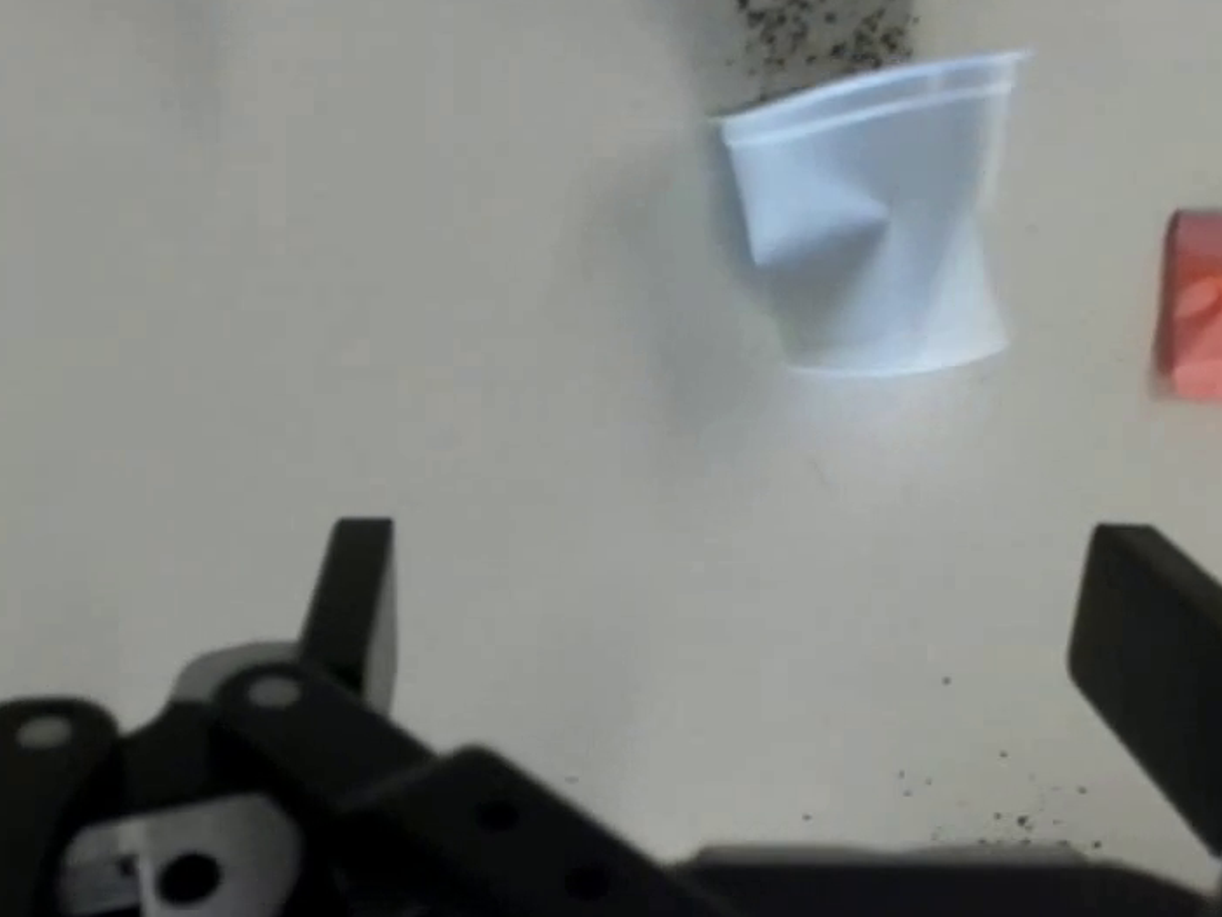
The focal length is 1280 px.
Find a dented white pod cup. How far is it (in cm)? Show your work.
Pixel: (882, 227)
Opposite edges: (864, 74), (902, 373)
Size in pixels = sqrt((902 - 864)**2 + (373 - 74)**2) = 301 px
Actual size ~ 5.2 cm
Depth = focal length * actual size / size in pixels = 1280 * 5.2 / 301 = 22.1 cm
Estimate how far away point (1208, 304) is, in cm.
22.6
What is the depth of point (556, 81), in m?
0.233
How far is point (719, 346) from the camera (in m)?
0.234
